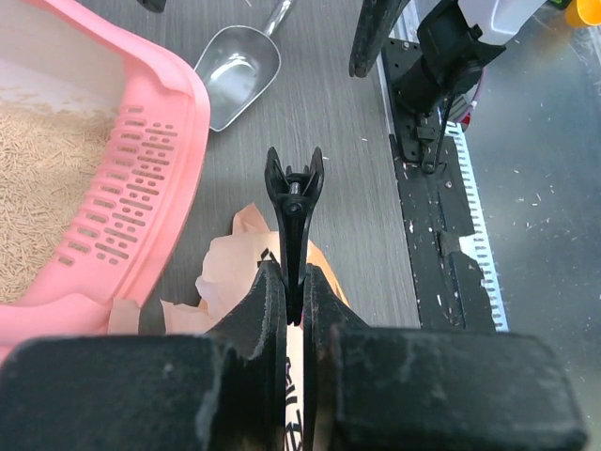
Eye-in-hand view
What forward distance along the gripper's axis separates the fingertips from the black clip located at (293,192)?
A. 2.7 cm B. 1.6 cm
A
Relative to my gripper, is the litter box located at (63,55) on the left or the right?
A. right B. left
B
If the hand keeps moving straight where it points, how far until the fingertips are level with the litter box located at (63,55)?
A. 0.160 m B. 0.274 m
B
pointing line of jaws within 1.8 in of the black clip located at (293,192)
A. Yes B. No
A
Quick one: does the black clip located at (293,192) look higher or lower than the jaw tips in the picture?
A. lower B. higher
B
